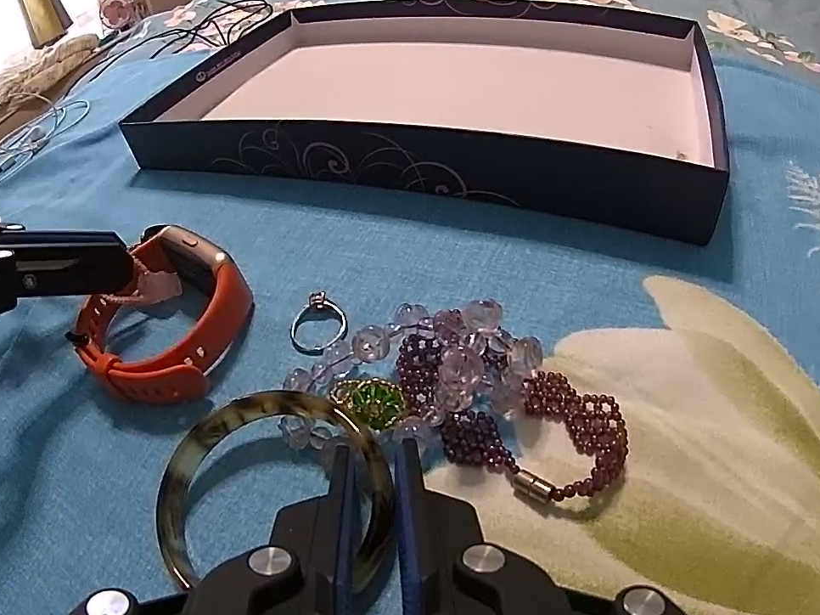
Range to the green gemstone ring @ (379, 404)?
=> approx. 131 mm
